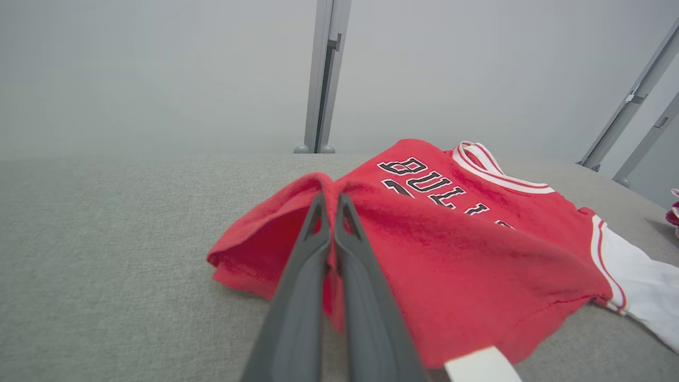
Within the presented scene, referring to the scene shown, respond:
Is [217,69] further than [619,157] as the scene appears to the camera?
No

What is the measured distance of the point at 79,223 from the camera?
0.209 m

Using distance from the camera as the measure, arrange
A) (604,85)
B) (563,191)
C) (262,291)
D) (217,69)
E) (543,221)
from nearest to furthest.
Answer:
(262,291) < (543,221) < (563,191) < (217,69) < (604,85)

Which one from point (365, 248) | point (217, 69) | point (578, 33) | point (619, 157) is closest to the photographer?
point (365, 248)

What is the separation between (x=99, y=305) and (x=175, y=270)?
4.6 centimetres

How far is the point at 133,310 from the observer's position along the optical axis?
15.6 cm

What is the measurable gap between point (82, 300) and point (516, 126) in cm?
97.6

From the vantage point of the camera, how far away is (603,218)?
0.326 meters

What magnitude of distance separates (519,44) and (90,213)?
2.880ft

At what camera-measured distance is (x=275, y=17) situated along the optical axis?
19.60 inches

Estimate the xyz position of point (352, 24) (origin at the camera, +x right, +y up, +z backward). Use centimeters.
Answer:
(2.6, 32.9, -54.4)

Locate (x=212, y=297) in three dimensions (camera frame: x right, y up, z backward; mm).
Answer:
(-85, -78, -171)

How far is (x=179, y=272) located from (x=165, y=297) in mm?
19

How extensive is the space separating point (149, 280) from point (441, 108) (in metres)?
0.715

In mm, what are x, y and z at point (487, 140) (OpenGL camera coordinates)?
(450, 122, -791)

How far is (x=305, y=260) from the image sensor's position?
2.88 inches

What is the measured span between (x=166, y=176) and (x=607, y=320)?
0.437 m

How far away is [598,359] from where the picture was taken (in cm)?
17.3

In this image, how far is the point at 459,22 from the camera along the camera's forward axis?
584 mm

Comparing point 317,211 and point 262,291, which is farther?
point 262,291

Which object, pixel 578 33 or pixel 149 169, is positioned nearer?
pixel 149 169

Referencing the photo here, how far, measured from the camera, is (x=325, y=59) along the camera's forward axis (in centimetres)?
56.7

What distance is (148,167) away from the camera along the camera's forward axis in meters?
0.298
